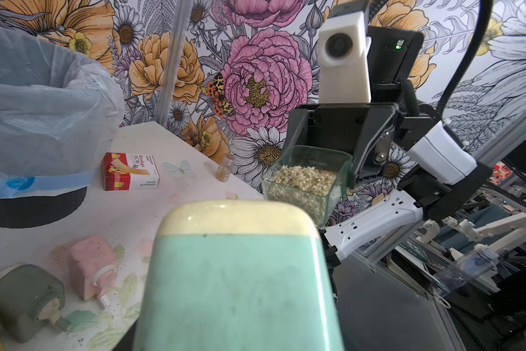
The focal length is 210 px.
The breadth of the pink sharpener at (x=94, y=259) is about 7cm.
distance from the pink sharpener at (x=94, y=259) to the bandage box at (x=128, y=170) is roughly 28cm
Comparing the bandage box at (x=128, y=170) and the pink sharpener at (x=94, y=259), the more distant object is the bandage box.
